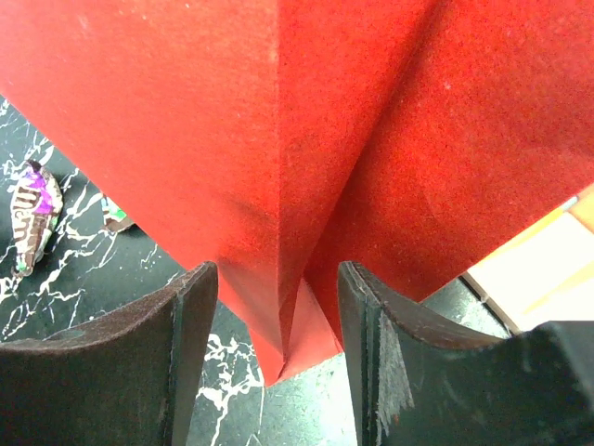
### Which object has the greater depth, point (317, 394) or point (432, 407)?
point (317, 394)

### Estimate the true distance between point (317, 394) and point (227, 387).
roughly 6.9 cm

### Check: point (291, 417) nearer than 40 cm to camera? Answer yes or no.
yes

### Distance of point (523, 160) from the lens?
roughly 9.0 cm

